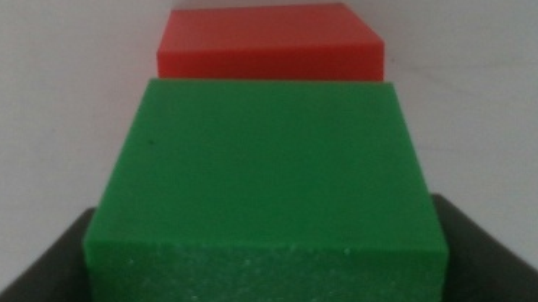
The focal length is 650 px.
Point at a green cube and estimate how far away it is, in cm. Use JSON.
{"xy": [266, 240], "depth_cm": 8.9}
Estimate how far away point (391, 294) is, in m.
0.094
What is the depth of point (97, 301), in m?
0.098
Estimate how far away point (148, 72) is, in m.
0.194
